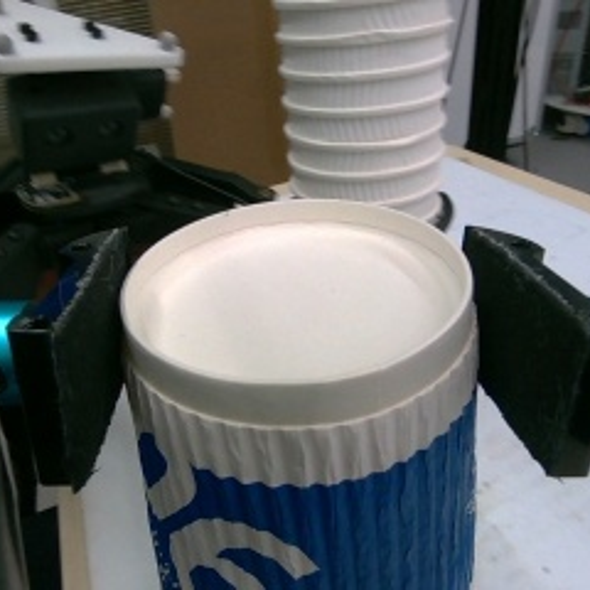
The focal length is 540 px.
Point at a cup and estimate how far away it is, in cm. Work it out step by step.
Position in the image: (301, 328)
Edge pixels: (129, 394), (473, 394)
Span in the image = 473 − 129 = 344 px
True span ≈ 5.6 cm
Depth = focal length × true span / span in the image = 540 × 5.6 / 344 = 8.8 cm
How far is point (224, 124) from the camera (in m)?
1.937
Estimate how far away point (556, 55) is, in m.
2.640
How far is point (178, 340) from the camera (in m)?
0.087
